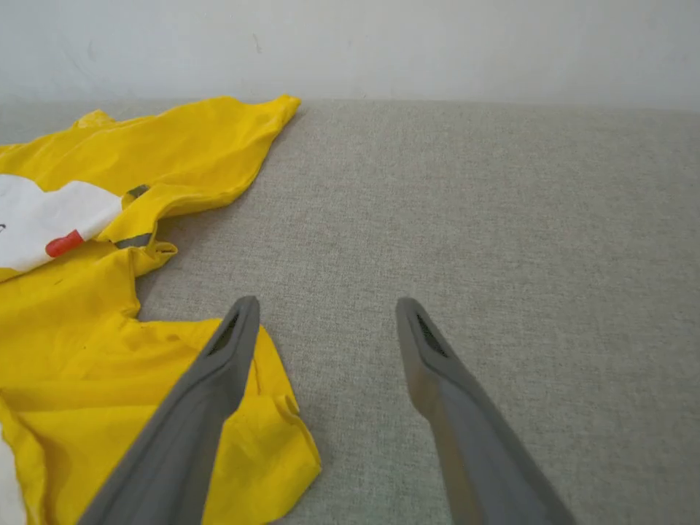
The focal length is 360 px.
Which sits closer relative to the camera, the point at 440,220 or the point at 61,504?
the point at 61,504

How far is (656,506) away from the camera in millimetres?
139

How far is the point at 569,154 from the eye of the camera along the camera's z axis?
0.257m

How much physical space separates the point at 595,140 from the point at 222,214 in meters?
0.269

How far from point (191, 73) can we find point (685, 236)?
19.98 inches

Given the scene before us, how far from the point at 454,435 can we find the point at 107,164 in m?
0.258

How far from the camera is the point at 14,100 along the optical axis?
516 mm

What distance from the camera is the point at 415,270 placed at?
19.9cm

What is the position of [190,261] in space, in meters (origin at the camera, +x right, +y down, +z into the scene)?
(-0.093, -0.001, 0.204)

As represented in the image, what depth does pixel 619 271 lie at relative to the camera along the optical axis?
0.198 m

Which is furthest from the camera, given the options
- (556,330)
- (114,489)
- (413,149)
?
(413,149)

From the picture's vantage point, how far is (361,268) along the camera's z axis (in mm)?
200

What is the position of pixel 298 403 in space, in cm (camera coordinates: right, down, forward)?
(-2.3, 6.3, 16.1)

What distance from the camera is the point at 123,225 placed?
0.194 m

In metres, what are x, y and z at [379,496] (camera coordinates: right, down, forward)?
(0.011, 0.092, 0.143)

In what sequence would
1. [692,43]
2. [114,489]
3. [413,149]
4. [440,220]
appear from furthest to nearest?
[692,43], [413,149], [440,220], [114,489]

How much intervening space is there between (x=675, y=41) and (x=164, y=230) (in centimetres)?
47.6

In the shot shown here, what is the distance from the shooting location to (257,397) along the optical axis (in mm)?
150

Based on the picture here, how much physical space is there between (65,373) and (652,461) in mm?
260

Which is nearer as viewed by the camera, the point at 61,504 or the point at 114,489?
the point at 114,489

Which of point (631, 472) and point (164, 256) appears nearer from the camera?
point (631, 472)

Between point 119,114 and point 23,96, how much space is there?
0.349m

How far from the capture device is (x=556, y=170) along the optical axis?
0.246 meters
